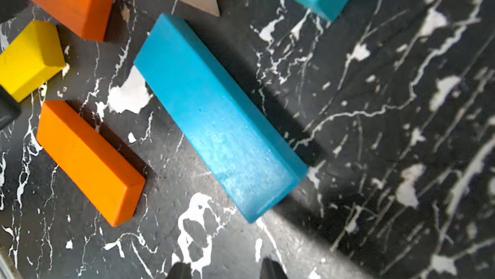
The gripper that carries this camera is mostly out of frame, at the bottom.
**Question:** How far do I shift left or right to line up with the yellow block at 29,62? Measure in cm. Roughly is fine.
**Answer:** left 13 centimetres

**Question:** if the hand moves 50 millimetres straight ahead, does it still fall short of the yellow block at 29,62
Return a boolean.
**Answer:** true

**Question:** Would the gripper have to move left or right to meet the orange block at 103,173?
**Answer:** left

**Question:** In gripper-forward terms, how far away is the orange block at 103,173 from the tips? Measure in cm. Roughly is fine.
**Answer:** approximately 6 centimetres

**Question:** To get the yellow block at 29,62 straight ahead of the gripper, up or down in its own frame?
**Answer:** up

